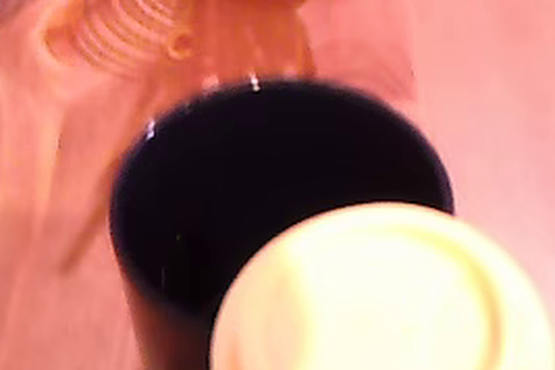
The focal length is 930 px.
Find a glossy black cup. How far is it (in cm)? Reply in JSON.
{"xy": [215, 190], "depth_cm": 25.7}
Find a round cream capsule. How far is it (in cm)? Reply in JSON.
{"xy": [381, 364], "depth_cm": 9.4}
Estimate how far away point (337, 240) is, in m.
0.102
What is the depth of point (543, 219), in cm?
34.9
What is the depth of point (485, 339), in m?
0.094
